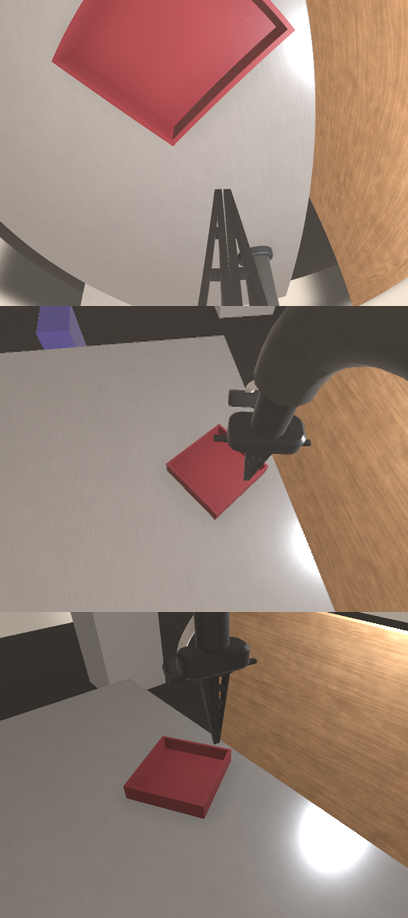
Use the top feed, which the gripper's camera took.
Q1. Which sits closer to the camera, the point at column 364, row 31 or the point at column 198, row 125, in this frame? Reply in plain English.
A1. Between the point at column 364, row 31 and the point at column 198, row 125, the one more in the foreground is the point at column 198, row 125.

Q2. please estimate depth for the tray at column 168, row 54
No need to be exact. Reply in plain English.
A2. The tray at column 168, row 54 is at a depth of 193 mm.

Q3. Distance of the point at column 343, row 95 from the lens? No need to be exact. Reply in plain English.
A3. Relative to the camera, the point at column 343, row 95 sits at a depth of 655 mm.

